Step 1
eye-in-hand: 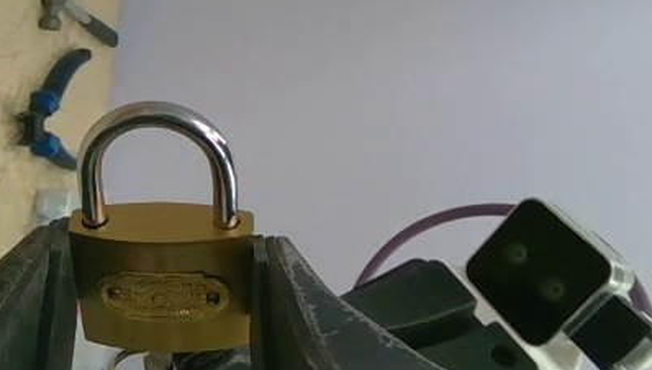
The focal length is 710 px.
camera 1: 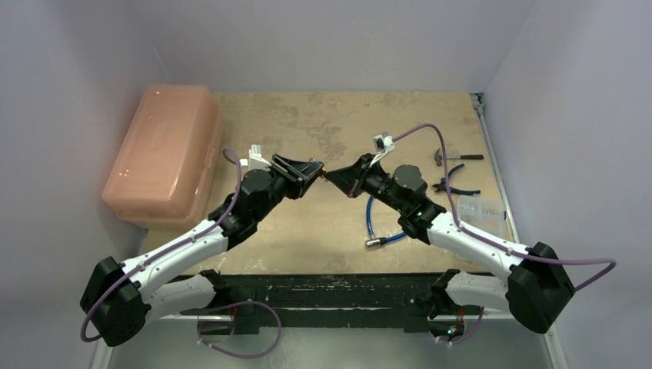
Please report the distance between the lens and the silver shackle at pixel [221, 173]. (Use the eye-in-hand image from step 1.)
About 13.1 centimetres.
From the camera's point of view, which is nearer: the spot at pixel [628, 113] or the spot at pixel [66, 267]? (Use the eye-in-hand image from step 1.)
The spot at pixel [66, 267].
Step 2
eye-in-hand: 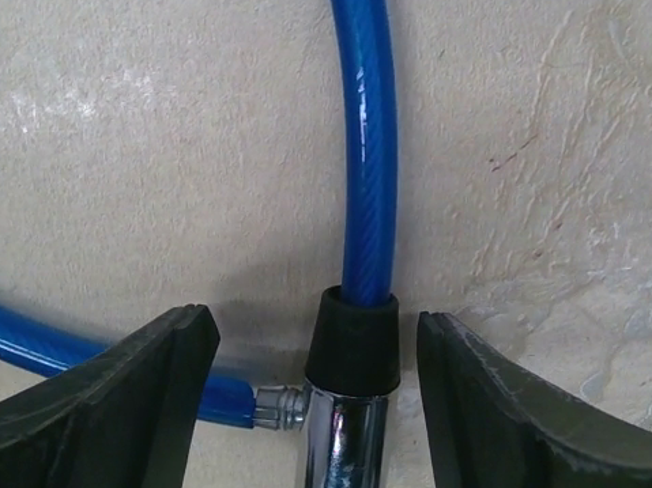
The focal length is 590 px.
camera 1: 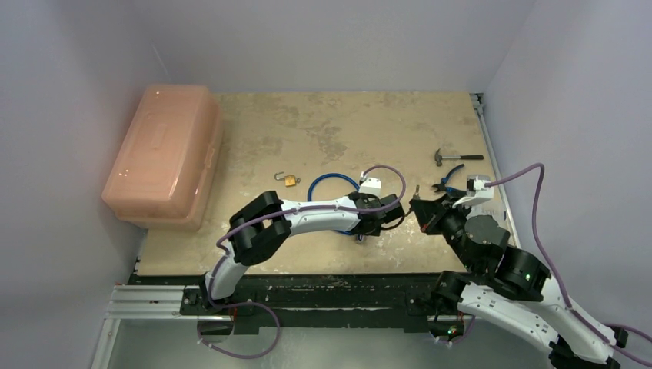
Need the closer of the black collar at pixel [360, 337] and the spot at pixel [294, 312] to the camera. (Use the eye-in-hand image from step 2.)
The black collar at pixel [360, 337].
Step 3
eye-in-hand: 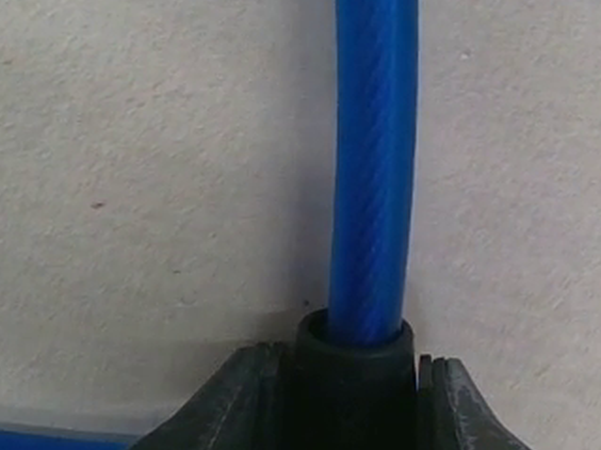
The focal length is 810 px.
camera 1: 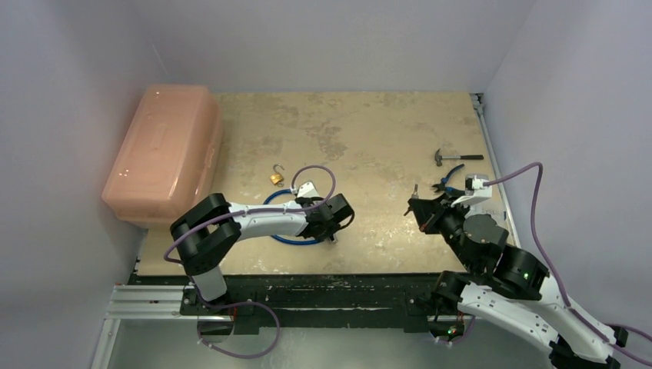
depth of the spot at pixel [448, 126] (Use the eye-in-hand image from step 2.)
About 14.4 centimetres.
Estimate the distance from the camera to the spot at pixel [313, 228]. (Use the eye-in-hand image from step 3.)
About 14.4 centimetres.
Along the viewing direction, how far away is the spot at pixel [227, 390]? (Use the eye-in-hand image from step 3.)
About 11.8 centimetres.
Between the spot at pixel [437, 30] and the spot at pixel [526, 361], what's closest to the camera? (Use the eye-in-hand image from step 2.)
The spot at pixel [437, 30].
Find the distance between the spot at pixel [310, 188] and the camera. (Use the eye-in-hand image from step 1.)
About 76.2 centimetres.
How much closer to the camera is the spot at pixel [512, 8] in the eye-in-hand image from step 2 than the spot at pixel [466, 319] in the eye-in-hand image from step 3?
2.2 centimetres.
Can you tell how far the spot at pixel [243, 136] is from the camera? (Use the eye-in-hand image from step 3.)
About 13.6 centimetres.
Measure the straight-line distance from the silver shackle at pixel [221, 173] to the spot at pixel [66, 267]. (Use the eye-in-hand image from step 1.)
About 3.3 centimetres.
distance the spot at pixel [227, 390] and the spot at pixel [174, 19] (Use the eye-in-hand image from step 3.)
About 5.7 centimetres.
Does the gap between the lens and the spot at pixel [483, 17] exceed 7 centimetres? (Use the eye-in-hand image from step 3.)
Yes.
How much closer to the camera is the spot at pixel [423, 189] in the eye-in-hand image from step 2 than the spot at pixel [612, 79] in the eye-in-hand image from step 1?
61.4 centimetres.
